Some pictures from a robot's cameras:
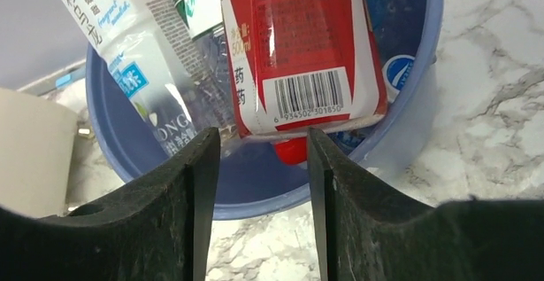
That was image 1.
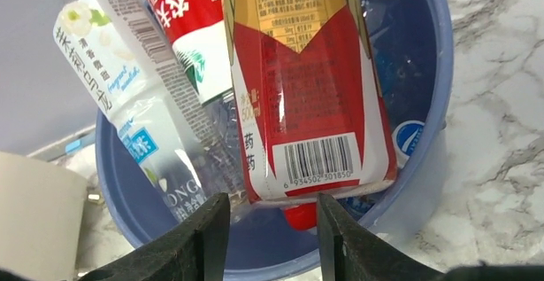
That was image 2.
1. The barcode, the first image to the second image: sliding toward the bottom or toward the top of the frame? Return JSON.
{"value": "toward the bottom"}
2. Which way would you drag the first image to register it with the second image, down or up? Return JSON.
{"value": "down"}
